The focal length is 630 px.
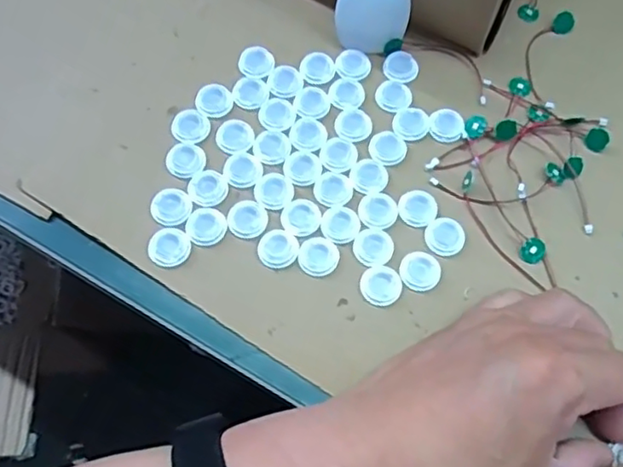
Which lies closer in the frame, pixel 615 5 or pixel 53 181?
pixel 53 181

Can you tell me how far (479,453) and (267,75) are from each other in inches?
10.25

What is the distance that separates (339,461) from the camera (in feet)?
0.862

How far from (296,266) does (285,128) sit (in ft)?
0.298

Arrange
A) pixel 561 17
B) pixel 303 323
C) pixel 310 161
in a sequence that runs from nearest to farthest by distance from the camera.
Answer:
pixel 303 323 < pixel 310 161 < pixel 561 17

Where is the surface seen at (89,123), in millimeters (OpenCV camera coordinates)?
(-136, -67, 395)

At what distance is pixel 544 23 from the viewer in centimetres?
42.9

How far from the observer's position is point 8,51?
0.413 metres

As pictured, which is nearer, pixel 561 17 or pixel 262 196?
pixel 262 196

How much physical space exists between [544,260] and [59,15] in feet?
1.135

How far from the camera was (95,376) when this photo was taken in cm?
108.0

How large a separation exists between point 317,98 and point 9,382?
57.8 centimetres

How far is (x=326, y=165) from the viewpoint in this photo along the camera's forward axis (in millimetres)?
381

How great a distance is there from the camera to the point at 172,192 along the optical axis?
0.371 m

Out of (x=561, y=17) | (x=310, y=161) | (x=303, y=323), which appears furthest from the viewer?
(x=561, y=17)

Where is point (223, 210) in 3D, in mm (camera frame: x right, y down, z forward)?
(-51, -14, 369)

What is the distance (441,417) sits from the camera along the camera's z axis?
0.268 m

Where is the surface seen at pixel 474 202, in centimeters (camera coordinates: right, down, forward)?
(9.7, -1.9, 37.0)

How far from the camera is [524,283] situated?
354mm

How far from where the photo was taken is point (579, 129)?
38.9cm

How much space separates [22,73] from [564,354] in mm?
359

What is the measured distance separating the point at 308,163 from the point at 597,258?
179 mm

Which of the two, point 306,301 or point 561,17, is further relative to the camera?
point 561,17
